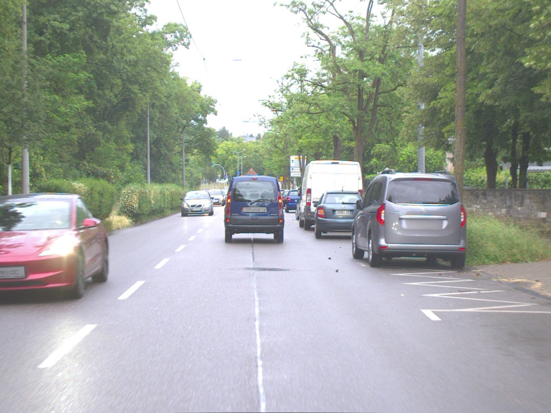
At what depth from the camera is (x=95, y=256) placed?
644 inches

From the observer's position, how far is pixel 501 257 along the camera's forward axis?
23.0 meters

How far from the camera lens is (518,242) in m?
23.2

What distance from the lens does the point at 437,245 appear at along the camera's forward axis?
21.8 metres

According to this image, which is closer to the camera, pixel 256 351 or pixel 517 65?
pixel 256 351

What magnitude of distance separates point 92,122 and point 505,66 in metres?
47.9

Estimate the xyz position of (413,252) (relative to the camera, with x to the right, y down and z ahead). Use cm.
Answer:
(255, 84, 2188)

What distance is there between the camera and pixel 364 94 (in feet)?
180

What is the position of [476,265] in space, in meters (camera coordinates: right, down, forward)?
(3.87, 1.13, 22.75)

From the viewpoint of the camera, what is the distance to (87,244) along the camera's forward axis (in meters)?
16.3

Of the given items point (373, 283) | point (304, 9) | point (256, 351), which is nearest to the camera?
point (256, 351)

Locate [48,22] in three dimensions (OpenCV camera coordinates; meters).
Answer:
(-12.57, -10.10, 65.15)

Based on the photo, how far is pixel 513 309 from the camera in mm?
15093

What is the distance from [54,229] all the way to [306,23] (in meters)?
42.3

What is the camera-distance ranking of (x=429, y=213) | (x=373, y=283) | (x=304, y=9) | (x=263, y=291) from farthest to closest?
(x=304, y=9) → (x=429, y=213) → (x=373, y=283) → (x=263, y=291)

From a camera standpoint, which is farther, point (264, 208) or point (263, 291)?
point (264, 208)

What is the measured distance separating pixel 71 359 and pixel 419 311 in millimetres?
5547

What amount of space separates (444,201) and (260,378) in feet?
42.5

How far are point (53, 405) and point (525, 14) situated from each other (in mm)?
26645

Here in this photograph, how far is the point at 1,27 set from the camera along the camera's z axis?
160 feet

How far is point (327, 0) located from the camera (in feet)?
184

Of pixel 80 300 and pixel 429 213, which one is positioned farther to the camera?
pixel 429 213

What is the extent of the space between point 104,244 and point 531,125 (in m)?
23.4
